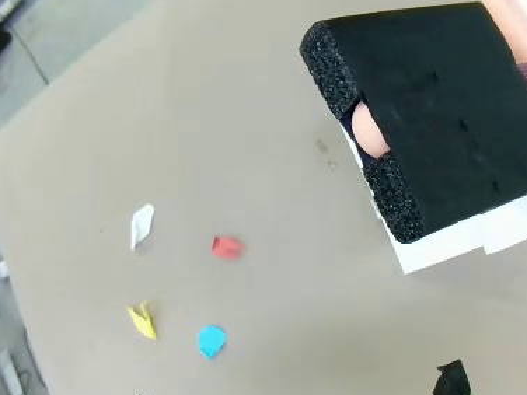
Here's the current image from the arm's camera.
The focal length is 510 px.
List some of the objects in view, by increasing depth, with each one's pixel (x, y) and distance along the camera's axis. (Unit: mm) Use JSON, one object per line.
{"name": "red paper scrap", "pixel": [223, 247], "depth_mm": 340}
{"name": "blue paper scrap", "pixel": [212, 339], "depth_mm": 347}
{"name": "yellow paper scrap", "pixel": [142, 320], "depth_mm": 370}
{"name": "white paper scrap", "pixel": [142, 219], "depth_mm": 371}

